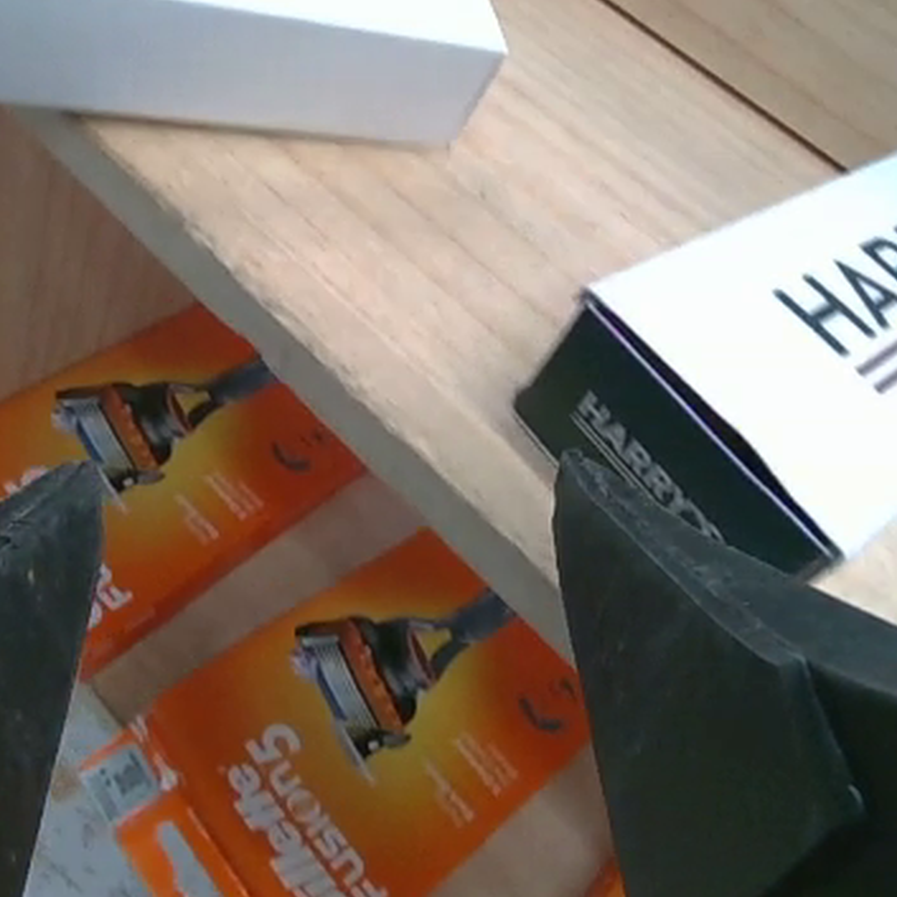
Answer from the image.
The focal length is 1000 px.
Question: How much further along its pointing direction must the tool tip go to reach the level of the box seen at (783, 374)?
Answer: Something like 22 millimeters.

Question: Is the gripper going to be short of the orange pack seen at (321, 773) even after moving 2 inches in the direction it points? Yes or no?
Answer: No.

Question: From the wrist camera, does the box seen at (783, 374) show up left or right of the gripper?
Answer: Easy: right.

